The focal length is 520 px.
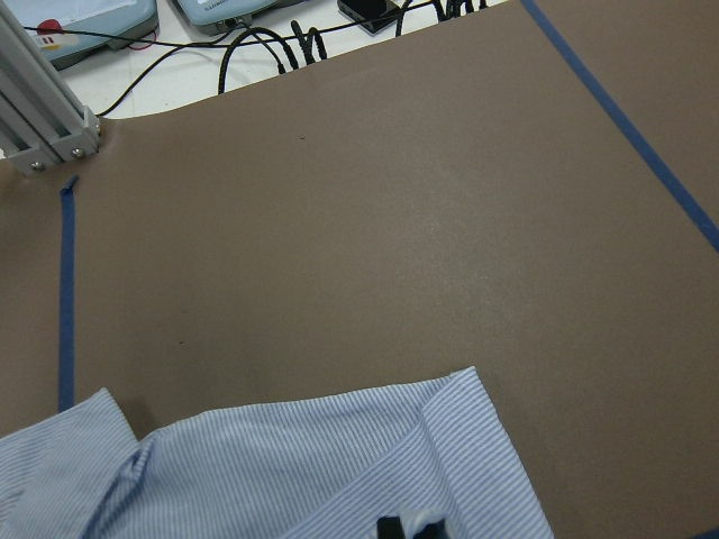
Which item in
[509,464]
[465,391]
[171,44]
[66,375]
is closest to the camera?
[509,464]

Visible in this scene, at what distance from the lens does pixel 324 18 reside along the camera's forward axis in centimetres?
64.0

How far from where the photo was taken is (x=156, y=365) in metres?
0.317

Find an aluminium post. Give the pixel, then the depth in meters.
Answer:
[46,112], 0.375 meters

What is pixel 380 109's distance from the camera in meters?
0.400

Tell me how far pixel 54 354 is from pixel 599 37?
17.88 inches

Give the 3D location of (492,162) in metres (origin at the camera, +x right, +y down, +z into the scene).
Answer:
(0.091, -0.073, 0.359)

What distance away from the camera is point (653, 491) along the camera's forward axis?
24.5 cm

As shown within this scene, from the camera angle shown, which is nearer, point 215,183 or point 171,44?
point 215,183

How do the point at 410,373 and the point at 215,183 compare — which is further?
the point at 215,183

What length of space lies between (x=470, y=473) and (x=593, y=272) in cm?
13.9

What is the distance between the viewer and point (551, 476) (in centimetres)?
25.5

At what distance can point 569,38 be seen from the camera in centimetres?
40.9

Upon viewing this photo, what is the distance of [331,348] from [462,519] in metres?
0.113

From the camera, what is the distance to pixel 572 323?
0.960 feet

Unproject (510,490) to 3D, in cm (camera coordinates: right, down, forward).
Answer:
(7.1, 10.5, 24.6)

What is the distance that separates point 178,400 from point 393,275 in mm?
148

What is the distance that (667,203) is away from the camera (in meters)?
0.322
